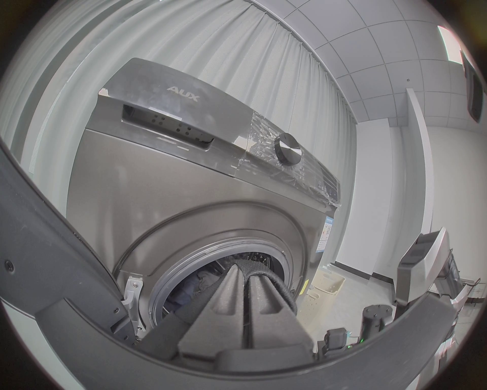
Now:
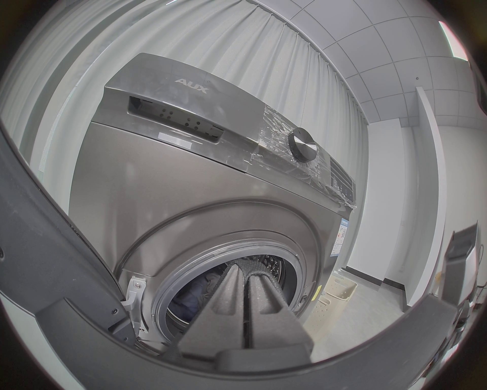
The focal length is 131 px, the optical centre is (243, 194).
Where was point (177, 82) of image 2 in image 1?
[169, 90]
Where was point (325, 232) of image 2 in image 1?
[311, 230]
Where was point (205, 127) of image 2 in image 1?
[195, 133]
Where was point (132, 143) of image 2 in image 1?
[126, 150]
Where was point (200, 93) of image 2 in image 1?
[191, 101]
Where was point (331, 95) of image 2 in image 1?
[321, 95]
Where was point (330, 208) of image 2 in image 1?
[314, 208]
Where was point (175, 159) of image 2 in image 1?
[168, 166]
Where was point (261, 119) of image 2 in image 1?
[249, 125]
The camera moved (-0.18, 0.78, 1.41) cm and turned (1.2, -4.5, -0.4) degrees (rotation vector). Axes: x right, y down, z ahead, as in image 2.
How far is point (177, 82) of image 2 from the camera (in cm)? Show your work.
Match in image 1: (169, 90)
Lens distortion: too large to triangulate
Depth by eye ≈ 12.0 cm
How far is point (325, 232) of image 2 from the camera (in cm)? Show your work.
Match in image 1: (311, 230)
Lens distortion: too large to triangulate
Depth by eye ≈ 27.5 cm
